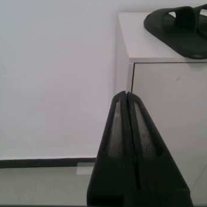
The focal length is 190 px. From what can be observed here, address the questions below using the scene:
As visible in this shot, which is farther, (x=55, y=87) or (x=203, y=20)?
(x=55, y=87)

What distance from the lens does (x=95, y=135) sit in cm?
80.1

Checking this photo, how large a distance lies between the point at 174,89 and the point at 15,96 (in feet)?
1.772

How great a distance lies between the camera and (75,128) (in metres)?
0.772

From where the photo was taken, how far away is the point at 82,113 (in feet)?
2.358

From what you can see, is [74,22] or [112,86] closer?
[74,22]

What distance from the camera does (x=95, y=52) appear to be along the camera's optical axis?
57.2cm

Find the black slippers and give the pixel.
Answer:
(197, 30)

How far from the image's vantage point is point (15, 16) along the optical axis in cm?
51.1

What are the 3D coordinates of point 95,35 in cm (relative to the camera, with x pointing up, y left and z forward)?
(19.3, 2.5, 54.4)

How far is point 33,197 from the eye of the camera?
2.729 feet

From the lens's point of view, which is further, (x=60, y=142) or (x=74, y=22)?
(x=60, y=142)

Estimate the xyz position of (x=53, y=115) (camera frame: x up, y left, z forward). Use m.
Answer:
(-0.043, 0.188, 0.724)

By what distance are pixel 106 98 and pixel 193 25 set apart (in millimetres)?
377

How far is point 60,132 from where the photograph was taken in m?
0.785

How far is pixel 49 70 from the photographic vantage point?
2.001 ft

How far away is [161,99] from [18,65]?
45.3cm

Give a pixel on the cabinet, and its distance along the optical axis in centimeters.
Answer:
[188,104], 37.1 centimeters
